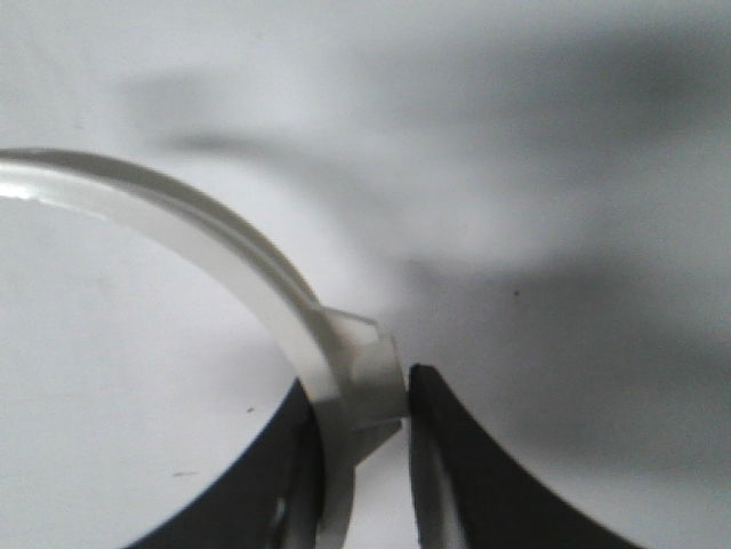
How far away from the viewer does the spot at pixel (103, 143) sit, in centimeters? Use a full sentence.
Looking through the camera, the spot at pixel (103, 143) is about 16.1 cm away.
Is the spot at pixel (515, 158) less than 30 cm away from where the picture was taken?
yes
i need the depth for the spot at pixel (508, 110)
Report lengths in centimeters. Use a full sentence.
The spot at pixel (508, 110) has a depth from the camera of 15.1 cm.
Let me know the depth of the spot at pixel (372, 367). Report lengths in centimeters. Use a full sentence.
In this image, the depth of the spot at pixel (372, 367) is roughly 10.0 cm.
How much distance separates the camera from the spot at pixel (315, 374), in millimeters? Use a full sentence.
From the viewpoint of this photo, the spot at pixel (315, 374) is 93 mm away.
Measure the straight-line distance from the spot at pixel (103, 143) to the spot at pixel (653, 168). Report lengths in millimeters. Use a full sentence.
Between the spot at pixel (103, 143) and the spot at pixel (653, 168), the distance is 152 mm.
